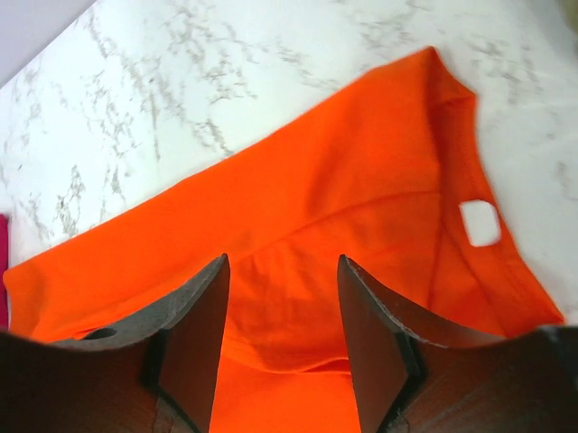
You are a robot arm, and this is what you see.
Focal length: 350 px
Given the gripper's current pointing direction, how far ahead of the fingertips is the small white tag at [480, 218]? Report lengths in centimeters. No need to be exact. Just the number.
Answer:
5
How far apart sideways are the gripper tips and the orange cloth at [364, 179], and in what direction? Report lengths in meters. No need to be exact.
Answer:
0.06 right
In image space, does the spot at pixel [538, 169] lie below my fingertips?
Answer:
no
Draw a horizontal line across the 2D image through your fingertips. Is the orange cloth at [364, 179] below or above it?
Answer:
above
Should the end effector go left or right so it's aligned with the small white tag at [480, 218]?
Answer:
right
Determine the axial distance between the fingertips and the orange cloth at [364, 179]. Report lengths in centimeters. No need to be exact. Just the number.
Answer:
10
